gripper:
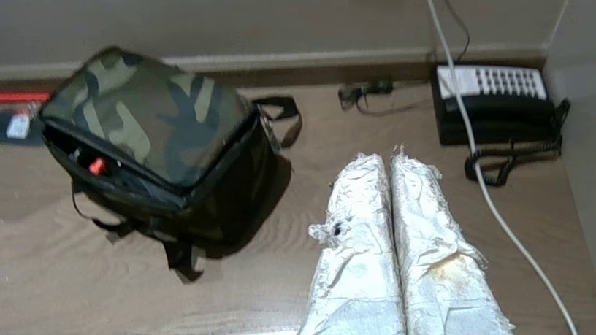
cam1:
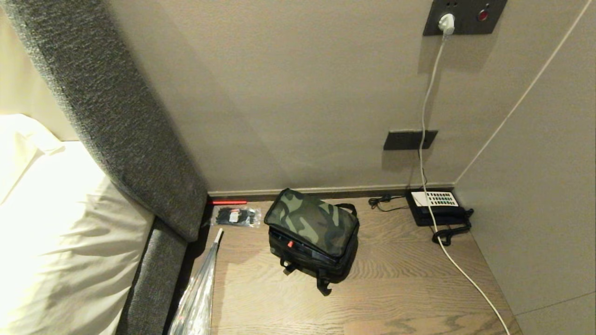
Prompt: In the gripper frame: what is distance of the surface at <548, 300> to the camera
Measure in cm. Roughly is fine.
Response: 67cm.

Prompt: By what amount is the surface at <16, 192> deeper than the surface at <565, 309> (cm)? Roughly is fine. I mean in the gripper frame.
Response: 27cm.

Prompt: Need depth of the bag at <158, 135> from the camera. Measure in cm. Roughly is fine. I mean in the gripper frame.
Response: 72cm.

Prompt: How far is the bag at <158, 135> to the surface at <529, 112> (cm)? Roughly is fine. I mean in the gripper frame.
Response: 61cm.

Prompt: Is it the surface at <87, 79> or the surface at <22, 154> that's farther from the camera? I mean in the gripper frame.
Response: The surface at <22, 154>.

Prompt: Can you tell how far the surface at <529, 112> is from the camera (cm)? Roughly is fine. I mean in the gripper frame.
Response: 79cm.

